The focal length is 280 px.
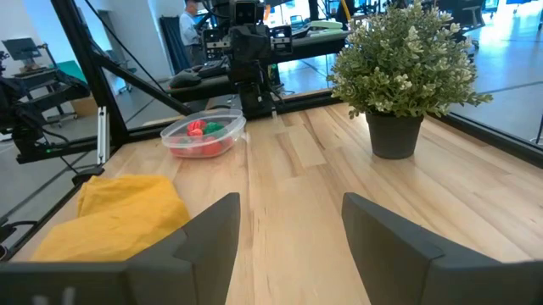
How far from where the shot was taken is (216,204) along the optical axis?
0.301 ft

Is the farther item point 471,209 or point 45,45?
point 45,45

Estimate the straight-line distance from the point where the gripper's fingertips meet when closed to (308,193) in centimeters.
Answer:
29.6

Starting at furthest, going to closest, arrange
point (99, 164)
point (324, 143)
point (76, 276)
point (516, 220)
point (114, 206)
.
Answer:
point (99, 164) → point (324, 143) → point (114, 206) → point (516, 220) → point (76, 276)

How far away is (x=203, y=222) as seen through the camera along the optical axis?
77 millimetres

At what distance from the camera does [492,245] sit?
0.874 ft

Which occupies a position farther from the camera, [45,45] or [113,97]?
[45,45]

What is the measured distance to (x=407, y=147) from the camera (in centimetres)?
43.0

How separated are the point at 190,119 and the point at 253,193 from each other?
33.6cm

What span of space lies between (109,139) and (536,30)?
6.074 m

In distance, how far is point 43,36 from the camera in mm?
4375

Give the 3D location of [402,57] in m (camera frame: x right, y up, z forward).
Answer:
(0.165, 0.121, 0.336)

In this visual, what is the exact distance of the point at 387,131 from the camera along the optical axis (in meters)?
0.416

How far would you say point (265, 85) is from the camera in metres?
0.758

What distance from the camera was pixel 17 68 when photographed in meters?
4.168

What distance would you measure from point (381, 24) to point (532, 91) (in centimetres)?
349.2

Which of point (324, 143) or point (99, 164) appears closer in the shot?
point (324, 143)

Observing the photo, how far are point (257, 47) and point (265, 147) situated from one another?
19.9 cm

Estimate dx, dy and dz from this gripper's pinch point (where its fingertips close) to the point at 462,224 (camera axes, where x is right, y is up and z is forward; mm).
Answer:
(201, -58, 186)

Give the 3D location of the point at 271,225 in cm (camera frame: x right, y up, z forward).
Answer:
(0.3, -9.1, 35.0)

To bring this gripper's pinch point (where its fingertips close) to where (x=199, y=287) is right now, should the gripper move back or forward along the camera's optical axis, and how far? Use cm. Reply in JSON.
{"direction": "back", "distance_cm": 4.9}

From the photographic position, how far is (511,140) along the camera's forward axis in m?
0.404

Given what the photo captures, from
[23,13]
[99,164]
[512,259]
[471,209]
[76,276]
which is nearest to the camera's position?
[76,276]

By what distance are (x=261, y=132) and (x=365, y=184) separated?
0.315m

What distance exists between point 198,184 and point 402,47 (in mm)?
371

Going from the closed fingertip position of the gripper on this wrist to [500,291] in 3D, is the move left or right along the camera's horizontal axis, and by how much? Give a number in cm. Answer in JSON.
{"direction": "right", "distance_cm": 2.6}

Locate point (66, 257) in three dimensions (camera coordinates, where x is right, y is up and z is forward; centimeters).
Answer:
(-22.4, -11.4, 30.0)
